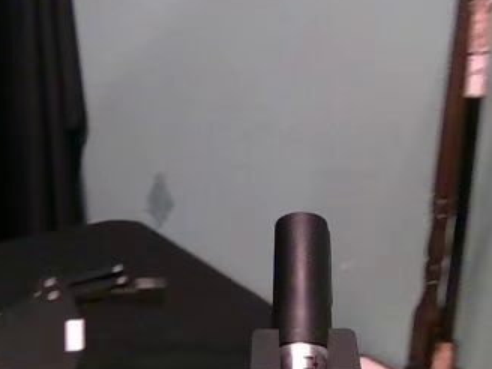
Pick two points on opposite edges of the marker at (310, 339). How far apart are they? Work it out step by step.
Actual size: about 1.3 cm
Edge pixels: (279, 339), (327, 339)
Apparent size = 327 - 279 = 48 px
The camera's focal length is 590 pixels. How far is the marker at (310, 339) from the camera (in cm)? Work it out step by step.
Depth = focal length * actual size / apparent size = 590 * 1.3 / 48 = 16.0 cm
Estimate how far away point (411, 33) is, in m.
0.460
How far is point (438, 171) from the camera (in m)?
0.325
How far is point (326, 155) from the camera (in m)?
0.547
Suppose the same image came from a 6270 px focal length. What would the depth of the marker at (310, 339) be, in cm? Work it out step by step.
Depth = focal length * actual size / apparent size = 6270 * 1.3 / 48 = 169.8 cm
